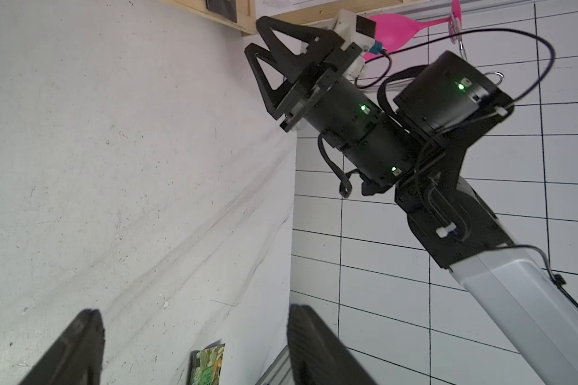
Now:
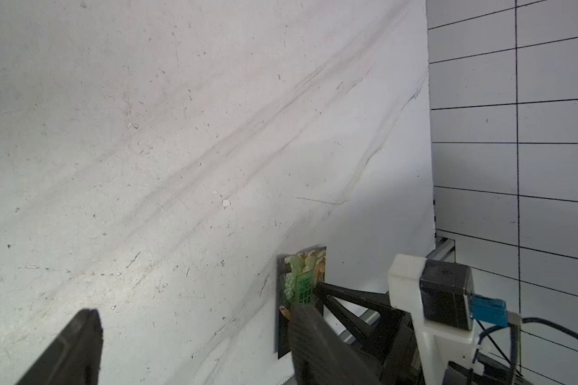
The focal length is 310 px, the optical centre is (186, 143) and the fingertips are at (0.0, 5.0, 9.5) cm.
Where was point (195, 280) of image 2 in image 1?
[134, 375]
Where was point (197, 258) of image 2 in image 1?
[139, 355]
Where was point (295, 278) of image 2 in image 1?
[201, 372]
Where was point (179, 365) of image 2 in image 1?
out of view
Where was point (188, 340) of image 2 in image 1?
out of view
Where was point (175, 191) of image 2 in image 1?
[135, 293]
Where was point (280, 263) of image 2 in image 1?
[193, 358]
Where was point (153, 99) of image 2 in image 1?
[135, 216]
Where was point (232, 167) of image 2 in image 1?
[174, 273]
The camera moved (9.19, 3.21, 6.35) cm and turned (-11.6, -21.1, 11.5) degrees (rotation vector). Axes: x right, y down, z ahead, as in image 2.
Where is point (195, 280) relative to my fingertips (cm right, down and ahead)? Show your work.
Same point in image 1: (134, 375)
Lens distortion: small
Without the rotation = (134, 375) rotated by (11.6, 21.1, -11.5) degrees = (286, 288)
Parallax in x = 286 − 195 = 91 px
Pixels from centre = 286 − 186 = 100 px
Depth = (focal length × move right − pixels from centre × move ahead) / parallax = (310 × 9.19 − 100 × 6.35) / 91 = (2848.9 − 635) / 91 = 2213.9 / 91 = 24.3 cm
Right of the camera ≈ 0.7 cm
Down from the camera ≈ 10.1 cm
From the fingertips = (right, down, depth) − fingertips = (0.7, 10.1, 24.3) − (0.0, 5.0, 9.5) = (0.7, 5.1, 14.8) cm
Would the fingertips close on that exact spot? no
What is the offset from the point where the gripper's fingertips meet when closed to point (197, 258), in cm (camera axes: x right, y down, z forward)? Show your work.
Same point in image 1: (139, 355)
Lens distortion: small
Without the rotation = (139, 355) rotated by (11.6, 21.1, -11.5) degrees = (288, 272)
Parallax in x = 288 − 197 = 91 px
Pixels from centre = 288 − 186 = 102 px
Depth = (focal length × move right − pixels from centre × move ahead) / parallax = (310 × 9.19 − 102 × 6.35) / 91 = (2848.9 − 647.7) / 91 = 2201.2 / 91 = 24.2 cm
Right of the camera ≈ 0.9 cm
Down from the camera ≈ 8.4 cm
From the fingertips = (right, down, depth) − fingertips = (0.9, 8.4, 24.2) − (0.0, 5.0, 9.5) = (0.9, 3.4, 14.7) cm
Would the fingertips close on that exact spot? no
